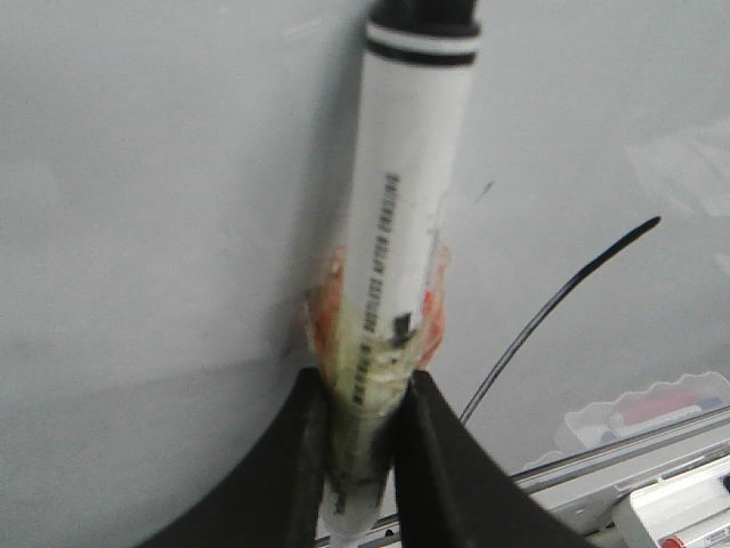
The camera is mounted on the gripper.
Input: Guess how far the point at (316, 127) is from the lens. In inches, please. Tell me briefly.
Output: Depth: 3.6 inches.
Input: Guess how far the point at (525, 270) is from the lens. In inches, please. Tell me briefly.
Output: Depth: 5.7 inches.
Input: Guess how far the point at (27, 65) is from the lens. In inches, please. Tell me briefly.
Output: Depth: 2.8 inches.
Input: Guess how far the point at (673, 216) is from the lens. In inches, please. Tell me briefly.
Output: Depth: 6.1 inches.
